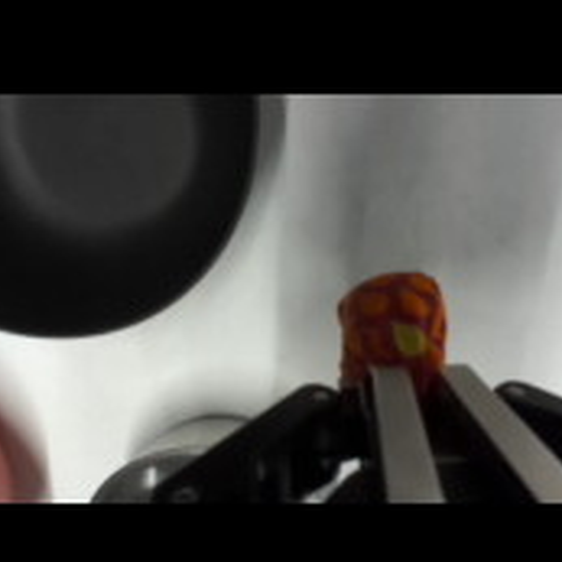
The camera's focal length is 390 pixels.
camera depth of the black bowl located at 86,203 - 20.9 centimeters.
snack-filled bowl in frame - N.
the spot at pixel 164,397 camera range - 23.1 centimeters.
